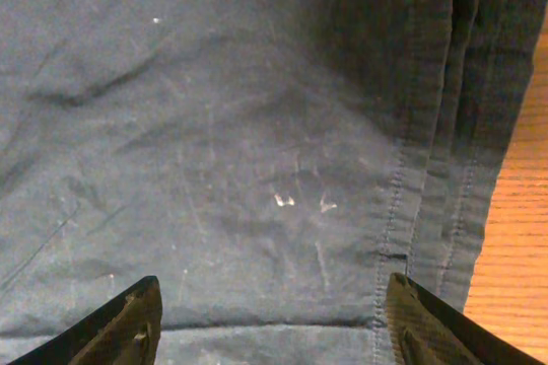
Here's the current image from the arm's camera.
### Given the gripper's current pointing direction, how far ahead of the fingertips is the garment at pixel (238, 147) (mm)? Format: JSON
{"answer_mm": 81}

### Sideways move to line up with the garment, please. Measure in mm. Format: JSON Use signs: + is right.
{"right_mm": -16}

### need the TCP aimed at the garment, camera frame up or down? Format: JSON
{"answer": "up"}

